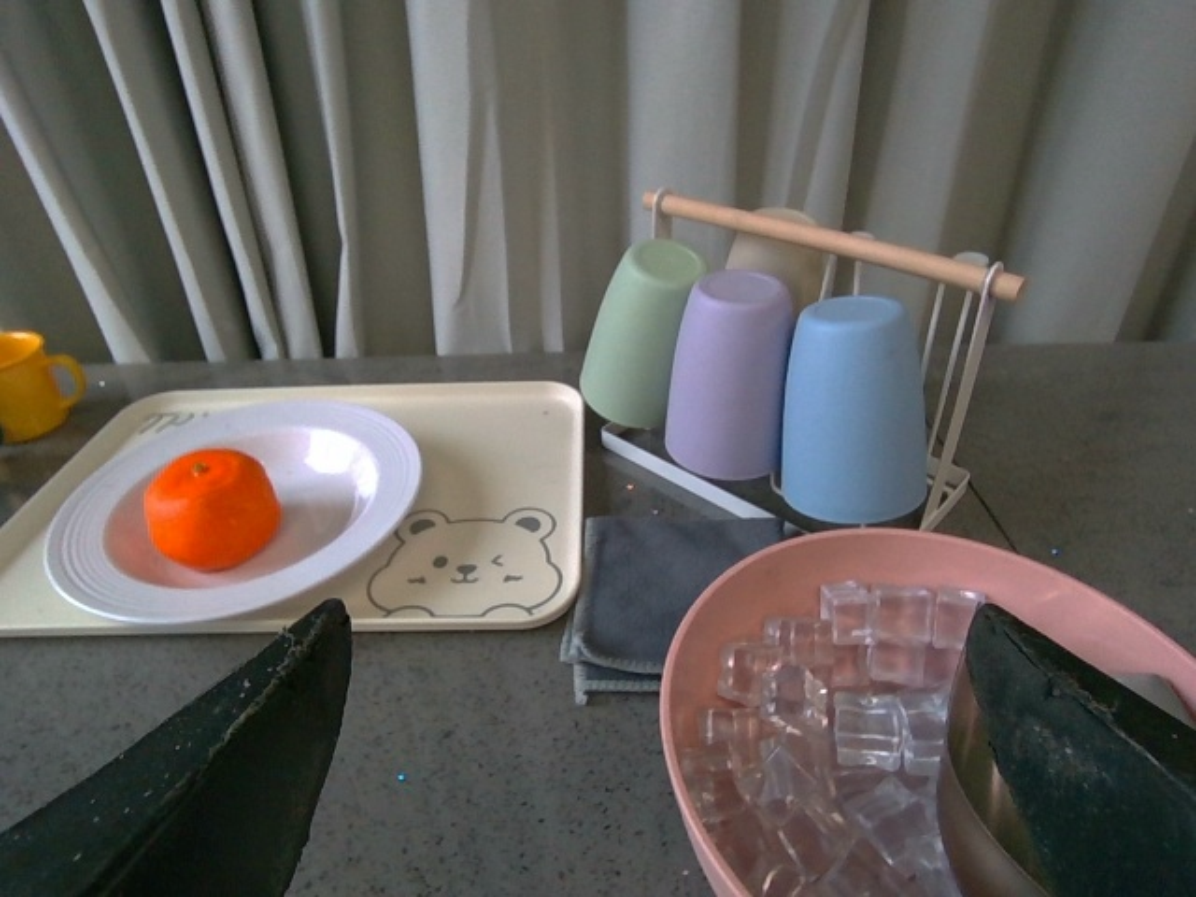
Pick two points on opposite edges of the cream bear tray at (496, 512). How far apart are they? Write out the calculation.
Real span ≈ 37.6 cm
Endpoints: (17, 513), (580, 504)
Span in pixels = √((580 − 17)² + (513 − 504)²) = 563 px
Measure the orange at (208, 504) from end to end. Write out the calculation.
Real span ≈ 7.1 cm
Endpoints: (188, 455), (233, 566)
Span in pixels = √((233 − 188)² + (566 − 455)²) = 120 px
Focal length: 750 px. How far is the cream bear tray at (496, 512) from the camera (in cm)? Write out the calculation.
Distance from the camera = focal length × real span / span in pixels = 750 × 37.6 / 563 = 50.1 cm
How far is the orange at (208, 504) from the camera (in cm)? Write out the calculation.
Distance from the camera = focal length × real span / span in pixels = 750 × 7.1 / 120 = 44.4 cm
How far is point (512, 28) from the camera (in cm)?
53.2
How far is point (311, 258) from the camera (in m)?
0.653
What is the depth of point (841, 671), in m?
0.314
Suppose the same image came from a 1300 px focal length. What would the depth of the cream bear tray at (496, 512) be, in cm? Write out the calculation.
Distance from the camera = focal length × real span / span in pixels = 1300 × 37.6 / 563 = 86.8 cm
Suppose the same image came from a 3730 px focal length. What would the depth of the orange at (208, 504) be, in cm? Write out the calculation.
Distance from the camera = focal length × real span / span in pixels = 3730 × 7.1 / 120 = 220.7 cm
